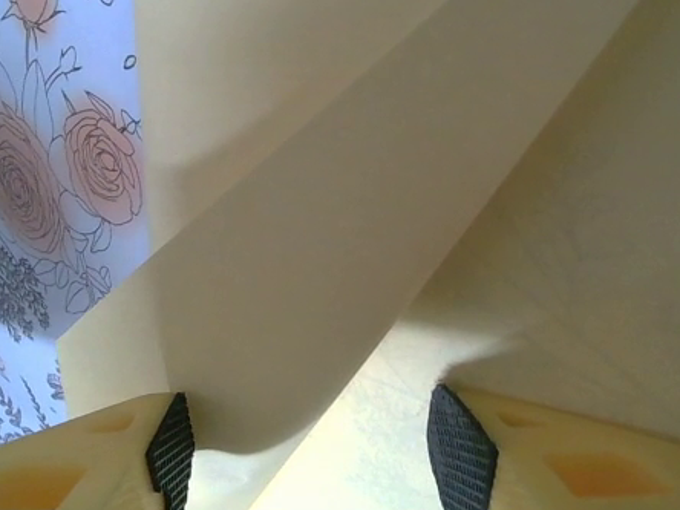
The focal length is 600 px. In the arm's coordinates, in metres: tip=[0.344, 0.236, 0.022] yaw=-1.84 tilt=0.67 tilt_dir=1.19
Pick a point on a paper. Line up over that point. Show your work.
Paper: pixel (261, 308)
Spot straight below the gripper: (318, 416)
Offset right in the image ≈ -0.007 m
Offset up in the image ≈ 0.019 m
Image right, in the arm's axes = (cos(yaw), sin(yaw)) = (cos(-1.84), sin(-1.84)) = (-0.266, -0.964)
Image up, in the arm's axes = (-sin(yaw), cos(yaw)) = (0.964, -0.266)
Move = offset right · image right + offset up · image up = -0.007 · (-0.266, -0.964) + 0.019 · (0.964, -0.266) = (0.020, 0.002) m
Target = tip + move = (0.344, 0.236) + (0.020, 0.002) = (0.364, 0.238) m
Distance to move = √(0.020² + 0.002²) = 0.02010 m
Already lined up (within 0.02 m)? 0.02010 ≥ 0.02, so no
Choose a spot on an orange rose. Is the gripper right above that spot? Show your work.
Orange rose: pixel (22, 183)
Spot straight below the gripper: (318, 416)
Offset right in the image ≈ -0.102 m
Offset up in the image ≈ 0.014 m
Image right, in the arm's axes = (cos(yaw), sin(yaw)) = (cos(-1.84), sin(-1.84)) = (-0.266, -0.964)
Image up, in the arm's axes = (-sin(yaw), cos(yaw)) = (0.964, -0.266)
Move = offset right · image right + offset up · image up = -0.102 · (-0.266, -0.964) + 0.014 · (0.964, -0.266) = (0.041, 0.095) m
Target = tip + move = (0.344, 0.236) + (0.041, 0.095) = (0.385, 0.331) m
Distance to move = √(0.041² + 0.095²) = 0.103 m
Lined up (within 0.02 m)? 0.103 ≥ 0.02, so no
